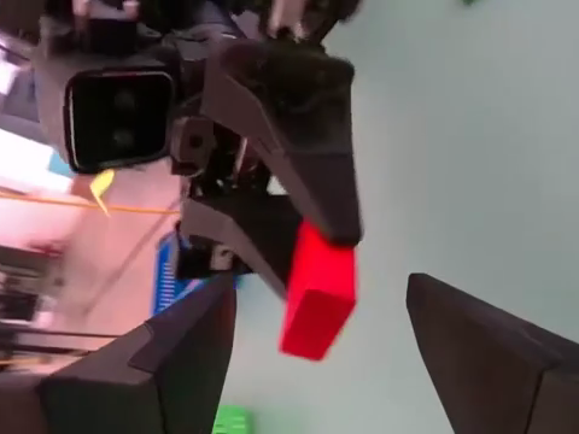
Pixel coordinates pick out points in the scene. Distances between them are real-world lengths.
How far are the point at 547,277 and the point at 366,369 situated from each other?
149 mm

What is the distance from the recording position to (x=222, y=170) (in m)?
0.20

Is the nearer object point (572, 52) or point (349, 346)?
point (572, 52)

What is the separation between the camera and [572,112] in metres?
0.24

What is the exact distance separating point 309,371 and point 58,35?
0.31 m

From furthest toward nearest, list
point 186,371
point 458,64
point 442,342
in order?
point 458,64
point 442,342
point 186,371

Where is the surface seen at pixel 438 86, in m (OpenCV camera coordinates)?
(0.127, -0.111, 0.331)

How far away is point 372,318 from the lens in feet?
1.04

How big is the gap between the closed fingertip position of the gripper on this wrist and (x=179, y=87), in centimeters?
12.1

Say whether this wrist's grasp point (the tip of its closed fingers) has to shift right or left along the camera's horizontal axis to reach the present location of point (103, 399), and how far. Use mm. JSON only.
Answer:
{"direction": "left", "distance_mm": 30}

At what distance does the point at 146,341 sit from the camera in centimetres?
6.6

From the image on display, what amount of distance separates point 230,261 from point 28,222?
4.56 metres

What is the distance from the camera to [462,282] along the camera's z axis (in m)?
0.26

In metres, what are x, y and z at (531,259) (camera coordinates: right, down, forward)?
(0.147, 0.026, 0.234)

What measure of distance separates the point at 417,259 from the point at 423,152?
91 mm

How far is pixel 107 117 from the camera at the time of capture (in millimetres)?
168

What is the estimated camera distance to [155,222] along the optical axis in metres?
3.67

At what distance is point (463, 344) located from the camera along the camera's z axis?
0.08 meters

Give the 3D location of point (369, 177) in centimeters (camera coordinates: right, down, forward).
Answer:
(7.5, -3.7, 36.6)

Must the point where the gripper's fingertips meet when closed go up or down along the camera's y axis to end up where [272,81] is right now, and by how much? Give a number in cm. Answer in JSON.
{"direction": "up", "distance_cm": 7.2}

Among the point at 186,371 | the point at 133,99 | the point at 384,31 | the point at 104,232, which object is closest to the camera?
the point at 186,371

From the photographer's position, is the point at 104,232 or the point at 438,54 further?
the point at 104,232

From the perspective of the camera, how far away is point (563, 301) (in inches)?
8.44

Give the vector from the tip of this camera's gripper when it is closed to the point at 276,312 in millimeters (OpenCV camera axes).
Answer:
(-25, 83, 308)

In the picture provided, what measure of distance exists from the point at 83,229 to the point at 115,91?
462.0 centimetres

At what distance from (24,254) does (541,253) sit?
4581mm

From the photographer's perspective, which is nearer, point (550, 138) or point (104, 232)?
point (550, 138)
